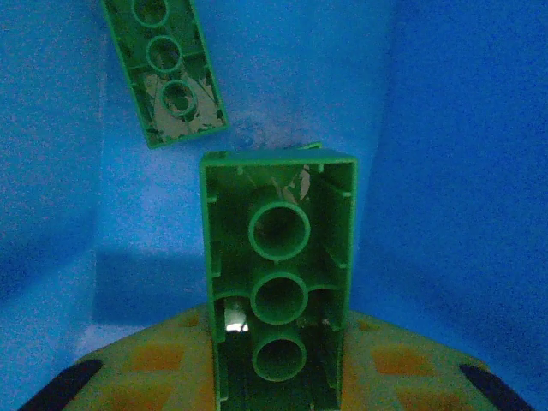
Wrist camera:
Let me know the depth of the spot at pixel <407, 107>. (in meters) 0.140
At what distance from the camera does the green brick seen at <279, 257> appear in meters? 0.069
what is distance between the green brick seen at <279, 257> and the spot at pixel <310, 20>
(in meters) 0.122
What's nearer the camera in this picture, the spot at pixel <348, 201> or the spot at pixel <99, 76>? spot at pixel <348, 201>
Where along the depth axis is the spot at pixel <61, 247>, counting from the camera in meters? 0.118
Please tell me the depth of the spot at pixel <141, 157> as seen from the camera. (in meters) 0.145
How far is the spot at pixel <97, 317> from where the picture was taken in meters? 0.154
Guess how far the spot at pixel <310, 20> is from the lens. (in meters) 0.147
